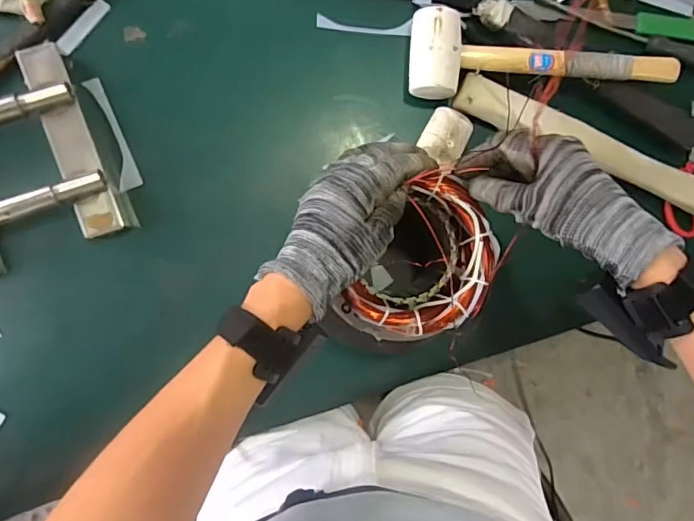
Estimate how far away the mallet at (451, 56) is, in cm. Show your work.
Opposite edges: (409, 61), (679, 61)
Actual size ≈ 30.2 cm
Size in pixels = 679 - 409 = 270 px
Focal length ≈ 510 px
Distance from the camera = focal length × actual size / size in pixels = 510 × 30.2 / 270 = 57.0 cm
